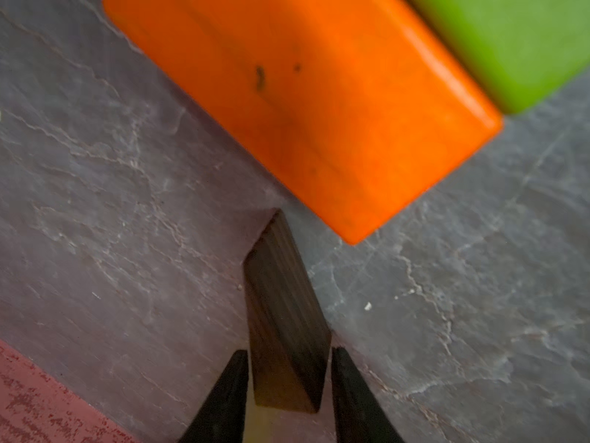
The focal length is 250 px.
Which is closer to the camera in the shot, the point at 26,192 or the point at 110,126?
the point at 110,126

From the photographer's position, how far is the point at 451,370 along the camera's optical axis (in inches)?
3.87

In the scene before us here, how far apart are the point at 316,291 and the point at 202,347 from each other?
0.088 meters

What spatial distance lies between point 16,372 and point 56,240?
26.3 cm

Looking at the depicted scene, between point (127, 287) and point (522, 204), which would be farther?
point (127, 287)

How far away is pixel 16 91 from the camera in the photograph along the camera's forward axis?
3.65 inches

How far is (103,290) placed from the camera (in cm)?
14.5

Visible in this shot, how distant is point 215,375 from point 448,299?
141 mm

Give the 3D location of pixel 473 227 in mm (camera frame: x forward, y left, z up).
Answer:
(71, -50, -2)

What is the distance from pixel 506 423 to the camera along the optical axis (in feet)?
0.341

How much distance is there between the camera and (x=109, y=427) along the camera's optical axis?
29.7 centimetres

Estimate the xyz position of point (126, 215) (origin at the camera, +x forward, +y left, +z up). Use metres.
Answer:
(0.109, 0.075, 0.002)

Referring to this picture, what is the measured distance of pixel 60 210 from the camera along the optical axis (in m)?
0.120

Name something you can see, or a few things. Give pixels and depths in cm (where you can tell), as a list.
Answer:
- orange block (321, 115): 3.9 cm
- dark wedge (279, 291)

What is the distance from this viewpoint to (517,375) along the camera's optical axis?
91mm

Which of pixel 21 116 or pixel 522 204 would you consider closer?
pixel 522 204

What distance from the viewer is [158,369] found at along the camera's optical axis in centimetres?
17.6

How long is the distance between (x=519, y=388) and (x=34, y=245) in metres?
0.246
